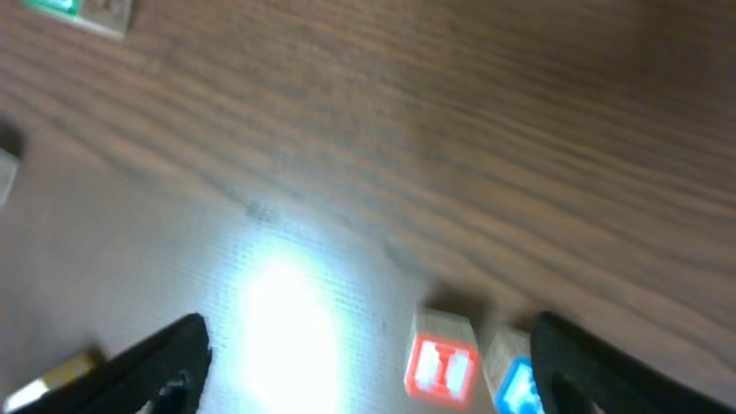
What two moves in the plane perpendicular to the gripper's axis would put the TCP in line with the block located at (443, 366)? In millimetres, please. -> Right 37 mm / down 71 mm.
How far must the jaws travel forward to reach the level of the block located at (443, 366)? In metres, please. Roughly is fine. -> 0.06 m.
